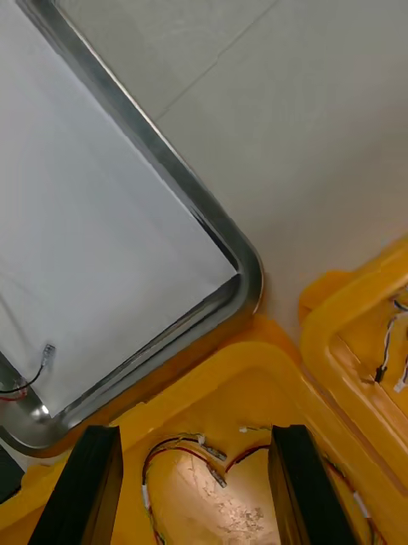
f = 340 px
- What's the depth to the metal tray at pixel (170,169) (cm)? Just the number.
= 20.6
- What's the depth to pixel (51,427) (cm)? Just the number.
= 28.3
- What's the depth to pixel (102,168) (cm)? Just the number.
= 24.0
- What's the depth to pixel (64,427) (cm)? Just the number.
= 27.6
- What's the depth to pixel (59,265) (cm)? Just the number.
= 26.2
